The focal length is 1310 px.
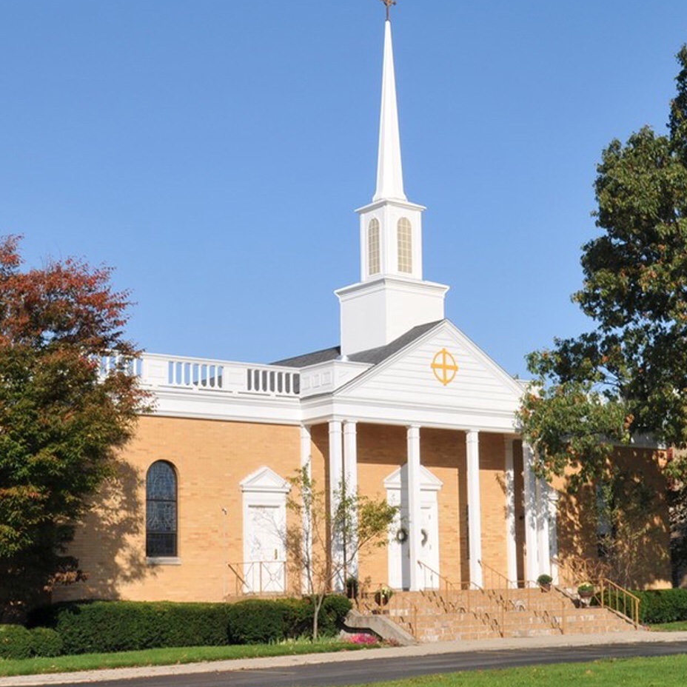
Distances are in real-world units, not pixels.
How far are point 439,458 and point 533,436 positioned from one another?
10.8 ft

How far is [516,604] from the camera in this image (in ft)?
124

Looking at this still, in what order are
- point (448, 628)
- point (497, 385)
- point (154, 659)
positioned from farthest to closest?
point (497, 385)
point (448, 628)
point (154, 659)

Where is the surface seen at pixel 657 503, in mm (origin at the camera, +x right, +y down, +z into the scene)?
(11003, 5599, 45782)

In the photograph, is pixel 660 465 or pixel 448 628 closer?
pixel 448 628

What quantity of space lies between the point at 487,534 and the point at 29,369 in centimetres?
1908

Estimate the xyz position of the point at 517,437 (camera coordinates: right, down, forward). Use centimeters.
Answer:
(568, 305, 4254)

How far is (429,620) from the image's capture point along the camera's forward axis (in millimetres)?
34716

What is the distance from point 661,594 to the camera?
4024 cm

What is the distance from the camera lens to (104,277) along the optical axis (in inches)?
1184

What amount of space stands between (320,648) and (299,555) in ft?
22.2

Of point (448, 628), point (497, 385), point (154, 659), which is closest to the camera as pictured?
point (154, 659)

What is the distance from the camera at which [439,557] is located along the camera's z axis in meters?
40.9

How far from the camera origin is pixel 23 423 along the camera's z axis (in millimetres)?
26356

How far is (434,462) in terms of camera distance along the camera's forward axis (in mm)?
41313

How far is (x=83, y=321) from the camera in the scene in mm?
29859

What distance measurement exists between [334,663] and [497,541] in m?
16.3

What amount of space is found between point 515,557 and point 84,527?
15.4 meters

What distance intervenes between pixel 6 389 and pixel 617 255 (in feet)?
66.1

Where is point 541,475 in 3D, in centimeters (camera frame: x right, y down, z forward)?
(609, 406, 4016)

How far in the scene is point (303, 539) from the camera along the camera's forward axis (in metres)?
37.2

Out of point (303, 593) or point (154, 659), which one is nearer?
point (154, 659)
